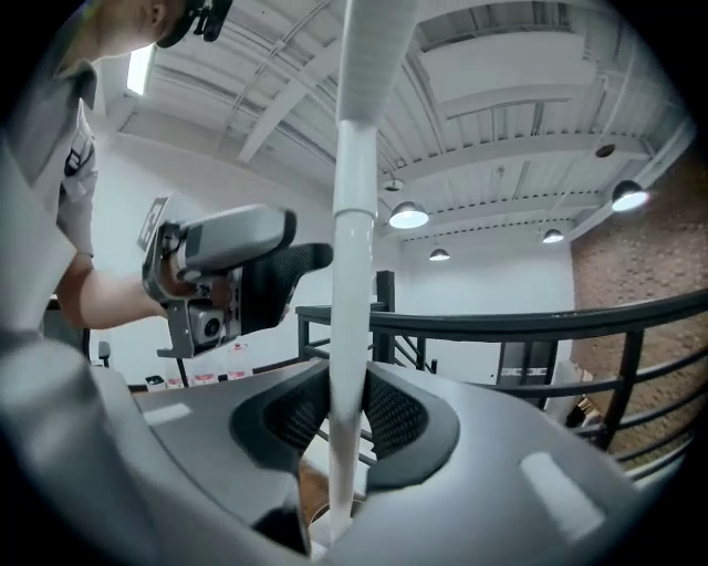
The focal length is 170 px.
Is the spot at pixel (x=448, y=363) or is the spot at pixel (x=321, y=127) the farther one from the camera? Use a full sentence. Of the spot at pixel (x=448, y=363) and the spot at pixel (x=321, y=127), the more remote from the camera is the spot at pixel (x=448, y=363).
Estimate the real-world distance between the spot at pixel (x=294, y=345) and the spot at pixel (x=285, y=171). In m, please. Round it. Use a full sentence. From the spot at pixel (x=294, y=345) to the spot at pixel (x=285, y=171) it is 2.7 meters.
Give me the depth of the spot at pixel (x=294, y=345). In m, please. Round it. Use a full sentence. Measured from the camera, the spot at pixel (x=294, y=345) is 2.4 meters away.
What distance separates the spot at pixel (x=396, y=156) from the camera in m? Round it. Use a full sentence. The spot at pixel (x=396, y=156) has a depth from the camera of 2.1 meters.
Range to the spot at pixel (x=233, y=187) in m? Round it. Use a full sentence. The camera is separated from the spot at pixel (x=233, y=187) by 1.7 meters.
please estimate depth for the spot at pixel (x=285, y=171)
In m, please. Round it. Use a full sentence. The distance from the camera to the spot at pixel (x=285, y=171) is 2.2 meters.
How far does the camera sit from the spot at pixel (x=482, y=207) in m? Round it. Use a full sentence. The camera sees the spot at pixel (x=482, y=207) at a depth of 3.1 meters.
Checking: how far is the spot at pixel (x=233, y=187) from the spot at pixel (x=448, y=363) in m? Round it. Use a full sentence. Going straight from the spot at pixel (x=233, y=187) to the spot at pixel (x=448, y=363) covers 6.6 meters.
